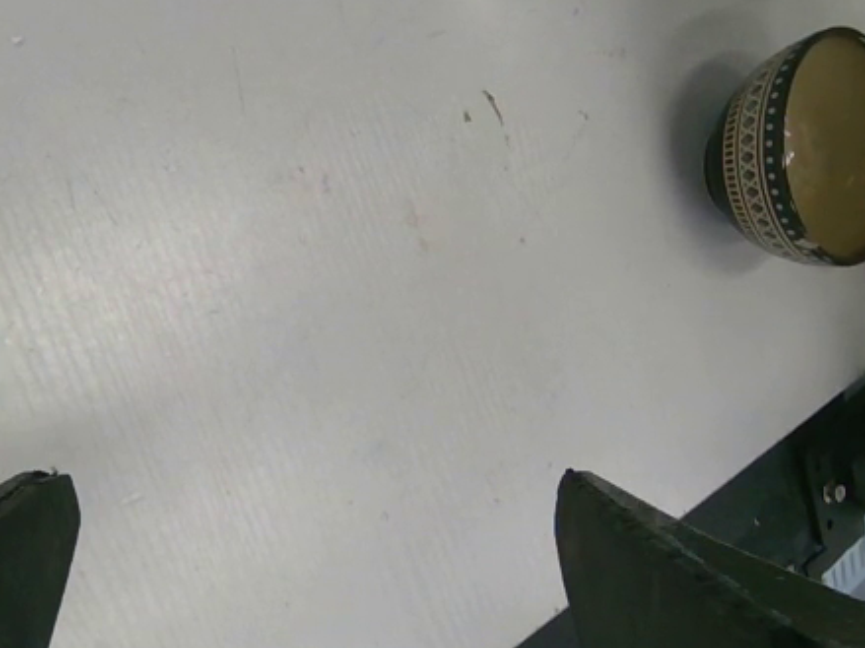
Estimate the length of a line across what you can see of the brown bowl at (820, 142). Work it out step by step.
Real span ~ 10.4 cm
Edges: (806, 38), (806, 262)
Apparent span = 262 - 38 = 224 px
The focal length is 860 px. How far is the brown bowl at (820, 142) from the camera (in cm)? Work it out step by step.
Distance = focal length * real span / apparent span = 860 * 10.4 / 224 = 39.9 cm
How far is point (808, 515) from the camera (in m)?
0.514
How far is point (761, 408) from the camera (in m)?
0.484
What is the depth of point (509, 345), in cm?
38.7
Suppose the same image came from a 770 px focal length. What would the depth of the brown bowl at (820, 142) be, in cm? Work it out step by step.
Distance = focal length * real span / apparent span = 770 * 10.4 / 224 = 35.8 cm
